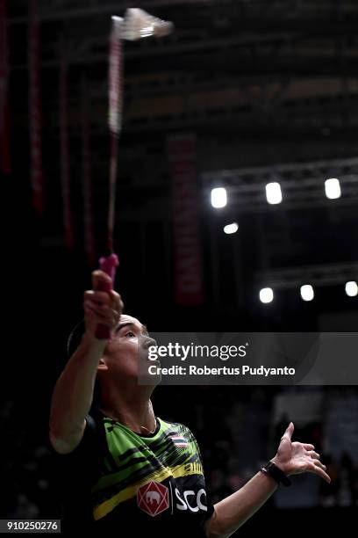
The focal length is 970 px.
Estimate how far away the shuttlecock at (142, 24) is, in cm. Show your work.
Opposite edges: (114, 32), (172, 23)
Physical size ≈ 15.4 cm
Apparent size = √((172 - 114)² + (32 - 23)²) = 59 px
Depth = focal length · physical size / apparent size = 970 · 15.4 / 59 = 253.2 cm
